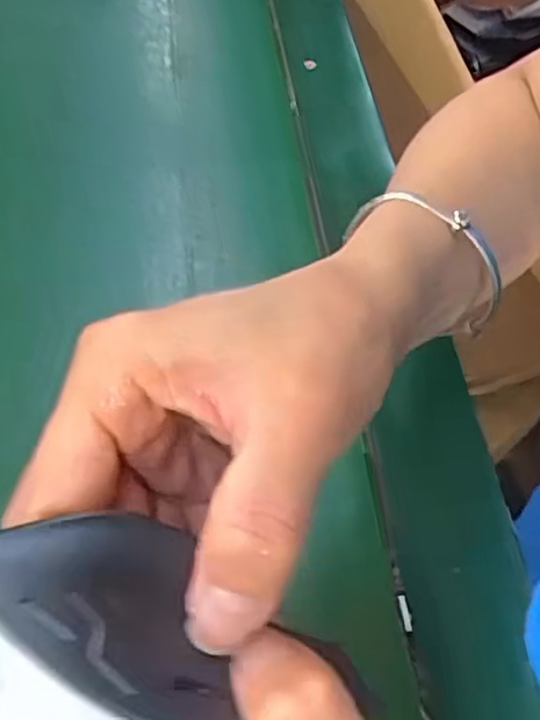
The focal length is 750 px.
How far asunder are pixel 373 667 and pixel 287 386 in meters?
0.22

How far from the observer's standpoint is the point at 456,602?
11.72 inches

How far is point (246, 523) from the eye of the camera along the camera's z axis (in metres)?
0.16

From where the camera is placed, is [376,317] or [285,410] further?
[376,317]

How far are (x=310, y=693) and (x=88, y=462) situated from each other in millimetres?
68

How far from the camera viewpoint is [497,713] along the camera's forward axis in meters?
0.28

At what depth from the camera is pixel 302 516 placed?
15.8 cm

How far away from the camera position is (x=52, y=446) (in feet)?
0.57

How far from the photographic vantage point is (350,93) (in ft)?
1.54

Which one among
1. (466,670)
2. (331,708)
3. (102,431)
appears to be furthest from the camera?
(466,670)

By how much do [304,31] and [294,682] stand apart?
1.464 feet

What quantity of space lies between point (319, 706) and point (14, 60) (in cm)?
46.7

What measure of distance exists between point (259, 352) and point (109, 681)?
0.07 meters

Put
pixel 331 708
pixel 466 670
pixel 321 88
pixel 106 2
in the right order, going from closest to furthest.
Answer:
1. pixel 331 708
2. pixel 466 670
3. pixel 321 88
4. pixel 106 2

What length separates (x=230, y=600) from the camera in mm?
162

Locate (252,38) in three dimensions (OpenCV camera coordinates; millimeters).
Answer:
(-13, -236, 529)

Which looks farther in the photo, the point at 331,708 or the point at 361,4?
the point at 361,4

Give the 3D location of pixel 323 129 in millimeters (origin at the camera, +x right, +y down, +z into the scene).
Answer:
(34, -146, 460)

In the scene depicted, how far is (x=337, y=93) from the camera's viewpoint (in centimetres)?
46.9

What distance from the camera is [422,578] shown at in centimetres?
30.3

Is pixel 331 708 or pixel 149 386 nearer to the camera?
pixel 331 708

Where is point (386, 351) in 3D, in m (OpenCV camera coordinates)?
(0.030, -0.002, 0.189)
